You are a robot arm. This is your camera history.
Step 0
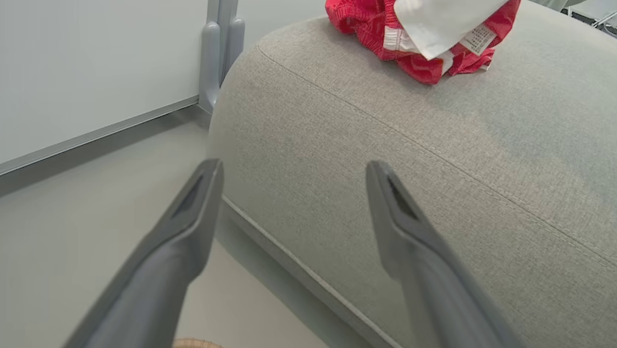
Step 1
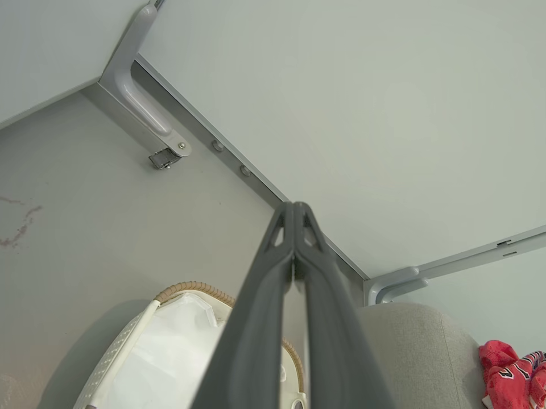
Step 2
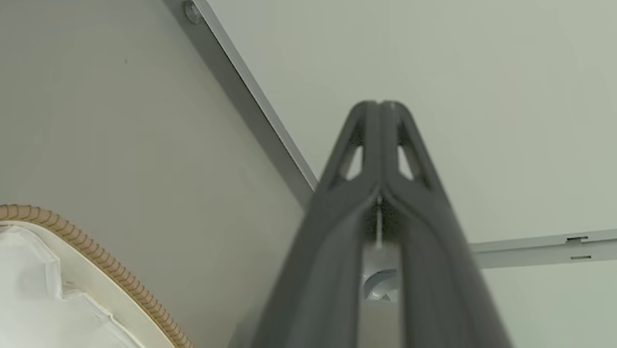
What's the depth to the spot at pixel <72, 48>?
roughly 0.581 metres
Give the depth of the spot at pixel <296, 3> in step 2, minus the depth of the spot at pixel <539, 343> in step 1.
-0.340 metres
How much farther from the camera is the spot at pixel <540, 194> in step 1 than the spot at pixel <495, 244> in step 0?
0.284 metres
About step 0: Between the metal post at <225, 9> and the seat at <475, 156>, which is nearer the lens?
the seat
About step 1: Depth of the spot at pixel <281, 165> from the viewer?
roughly 0.711 metres
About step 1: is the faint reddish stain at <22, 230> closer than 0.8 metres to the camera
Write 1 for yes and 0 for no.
1
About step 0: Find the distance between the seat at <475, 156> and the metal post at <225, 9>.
roughly 0.558 metres
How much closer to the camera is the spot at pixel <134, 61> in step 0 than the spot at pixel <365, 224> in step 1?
0.200 metres
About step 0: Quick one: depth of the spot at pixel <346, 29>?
roughly 0.424 metres
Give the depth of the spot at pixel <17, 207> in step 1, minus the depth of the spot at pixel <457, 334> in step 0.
0.343 metres
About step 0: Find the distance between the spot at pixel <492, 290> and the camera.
roughly 0.323 metres
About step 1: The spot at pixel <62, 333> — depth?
roughly 0.390 metres
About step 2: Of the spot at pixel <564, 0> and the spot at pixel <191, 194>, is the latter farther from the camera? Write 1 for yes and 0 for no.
1
